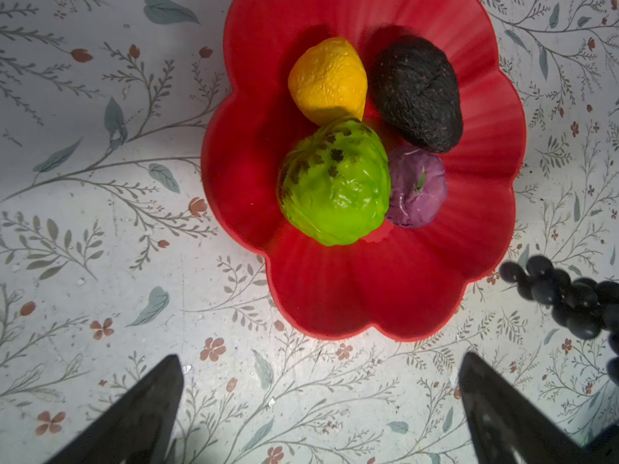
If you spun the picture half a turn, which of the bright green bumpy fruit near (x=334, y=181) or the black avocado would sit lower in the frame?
the black avocado
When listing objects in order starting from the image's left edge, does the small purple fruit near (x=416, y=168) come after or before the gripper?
after
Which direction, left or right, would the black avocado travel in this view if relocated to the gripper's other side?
left
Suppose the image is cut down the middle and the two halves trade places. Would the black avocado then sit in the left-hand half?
yes
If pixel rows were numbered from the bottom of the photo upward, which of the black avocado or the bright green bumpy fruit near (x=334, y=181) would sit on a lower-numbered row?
the bright green bumpy fruit
